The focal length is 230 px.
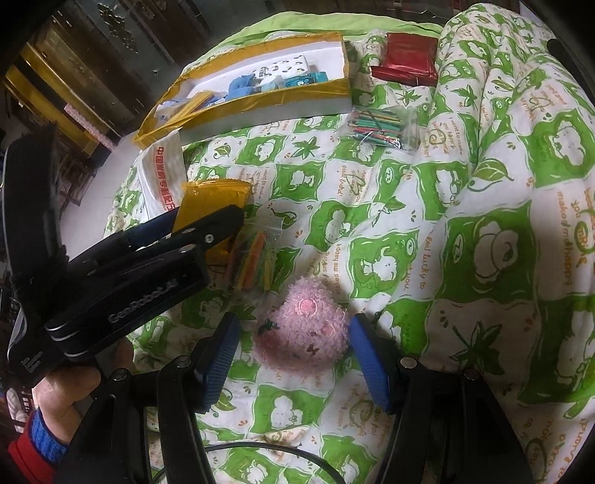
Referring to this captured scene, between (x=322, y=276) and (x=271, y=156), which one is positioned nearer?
(x=322, y=276)

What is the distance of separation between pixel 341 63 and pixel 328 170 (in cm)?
19.7

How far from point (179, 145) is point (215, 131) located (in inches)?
1.76

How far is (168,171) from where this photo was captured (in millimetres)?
207

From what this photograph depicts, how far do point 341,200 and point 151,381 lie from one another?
0.155m

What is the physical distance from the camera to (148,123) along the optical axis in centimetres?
25.5

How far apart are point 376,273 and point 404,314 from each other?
0.035 metres

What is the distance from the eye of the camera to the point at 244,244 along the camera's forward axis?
16.9 cm

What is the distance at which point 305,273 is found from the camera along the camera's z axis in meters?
0.149

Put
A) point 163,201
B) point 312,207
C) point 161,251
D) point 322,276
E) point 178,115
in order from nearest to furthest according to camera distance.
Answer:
point 161,251 < point 322,276 < point 312,207 < point 163,201 < point 178,115

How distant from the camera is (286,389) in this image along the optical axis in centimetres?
12.6

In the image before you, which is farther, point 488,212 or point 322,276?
point 322,276

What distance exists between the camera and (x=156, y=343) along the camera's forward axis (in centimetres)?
16.4

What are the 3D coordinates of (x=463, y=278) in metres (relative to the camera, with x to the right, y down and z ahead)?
(0.069, 0.009, 0.075)

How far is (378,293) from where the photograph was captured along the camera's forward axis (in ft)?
0.401

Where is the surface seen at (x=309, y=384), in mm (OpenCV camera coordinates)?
(9, 78, 124)

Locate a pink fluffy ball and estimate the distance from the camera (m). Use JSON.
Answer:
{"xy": [305, 331], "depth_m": 0.100}

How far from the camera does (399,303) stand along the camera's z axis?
0.100 m
